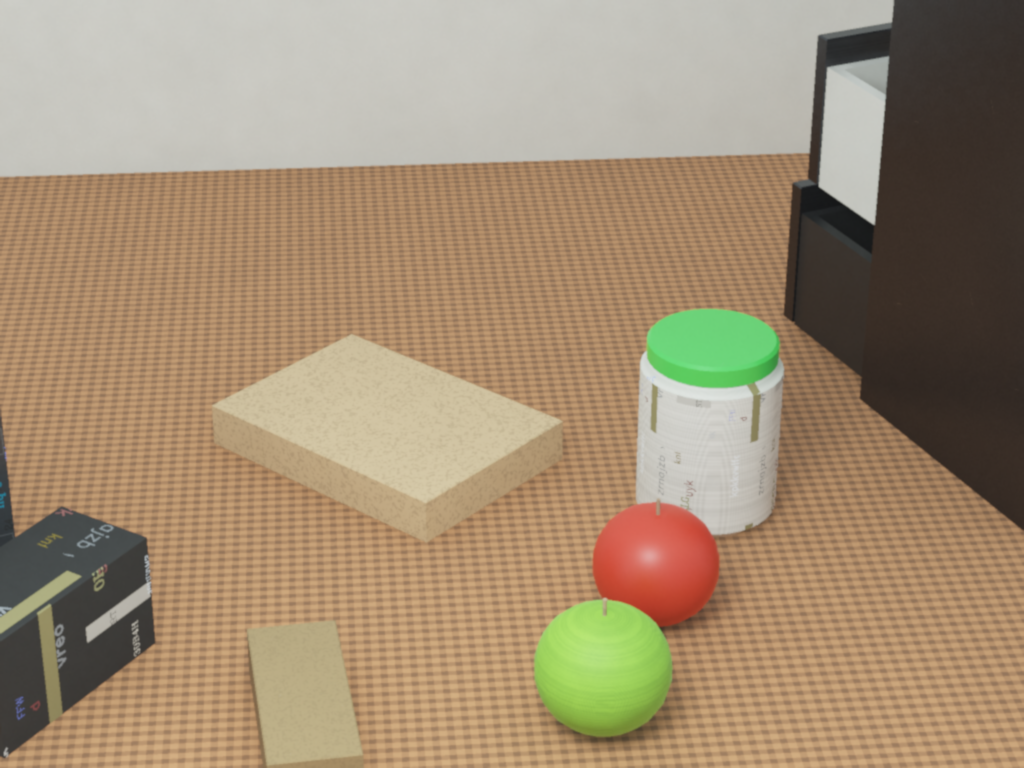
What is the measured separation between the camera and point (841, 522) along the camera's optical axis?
1.510 metres

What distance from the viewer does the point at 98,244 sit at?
1.867 meters

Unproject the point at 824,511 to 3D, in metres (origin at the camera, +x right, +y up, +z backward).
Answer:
(0.200, -0.082, -1.521)

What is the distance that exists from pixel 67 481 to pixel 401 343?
0.287 m

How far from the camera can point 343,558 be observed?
4.823ft

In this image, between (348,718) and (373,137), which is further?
(373,137)

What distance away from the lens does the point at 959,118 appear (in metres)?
1.473

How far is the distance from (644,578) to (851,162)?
398 mm

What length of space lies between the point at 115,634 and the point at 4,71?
734 millimetres

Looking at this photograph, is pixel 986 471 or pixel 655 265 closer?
pixel 986 471

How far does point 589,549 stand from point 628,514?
0.095 metres

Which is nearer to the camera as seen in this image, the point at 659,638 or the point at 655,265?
the point at 659,638

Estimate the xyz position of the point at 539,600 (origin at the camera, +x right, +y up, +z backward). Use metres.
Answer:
(0.017, -0.131, -1.430)

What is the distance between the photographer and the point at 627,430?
5.288 feet

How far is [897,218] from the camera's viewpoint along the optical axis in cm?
156.1

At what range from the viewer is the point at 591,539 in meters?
1.491

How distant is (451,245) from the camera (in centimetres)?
186.8

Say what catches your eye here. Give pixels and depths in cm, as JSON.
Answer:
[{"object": "box", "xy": [302, 697], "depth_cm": 129.1}]
